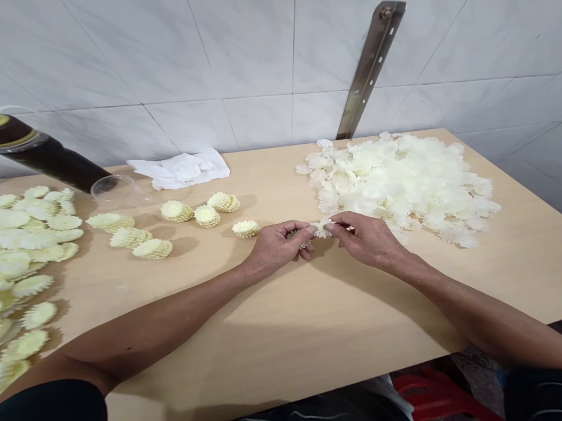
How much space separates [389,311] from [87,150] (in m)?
0.73

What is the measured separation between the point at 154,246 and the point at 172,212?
0.08 meters

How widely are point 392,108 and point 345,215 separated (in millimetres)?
453

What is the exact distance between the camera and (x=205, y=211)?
1.149 feet

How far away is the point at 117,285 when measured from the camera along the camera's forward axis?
321mm

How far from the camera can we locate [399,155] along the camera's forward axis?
431 mm

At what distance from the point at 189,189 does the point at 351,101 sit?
471mm

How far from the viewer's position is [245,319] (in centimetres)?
28.0

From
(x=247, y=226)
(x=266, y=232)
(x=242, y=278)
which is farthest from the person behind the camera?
(x=247, y=226)

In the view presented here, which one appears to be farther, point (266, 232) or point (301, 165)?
point (301, 165)

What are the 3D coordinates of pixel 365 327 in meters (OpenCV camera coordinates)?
(0.124, 0.229, 0.264)

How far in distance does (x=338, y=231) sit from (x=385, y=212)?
149mm

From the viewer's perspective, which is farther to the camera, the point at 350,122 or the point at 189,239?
the point at 350,122

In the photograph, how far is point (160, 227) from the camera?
0.38 metres

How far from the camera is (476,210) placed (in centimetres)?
37.4

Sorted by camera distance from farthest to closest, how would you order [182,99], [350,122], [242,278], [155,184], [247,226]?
[350,122] → [155,184] → [182,99] → [247,226] → [242,278]

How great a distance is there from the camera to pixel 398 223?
1.140 ft

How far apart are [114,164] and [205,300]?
19.63 inches

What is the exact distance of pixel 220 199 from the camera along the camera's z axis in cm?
35.3

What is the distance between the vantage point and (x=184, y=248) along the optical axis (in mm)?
352

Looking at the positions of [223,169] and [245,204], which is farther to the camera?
[223,169]

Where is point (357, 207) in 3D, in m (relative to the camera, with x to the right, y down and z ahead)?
(0.145, -0.007, 0.341)

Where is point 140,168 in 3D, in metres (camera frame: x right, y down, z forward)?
(-0.305, -0.123, 0.423)
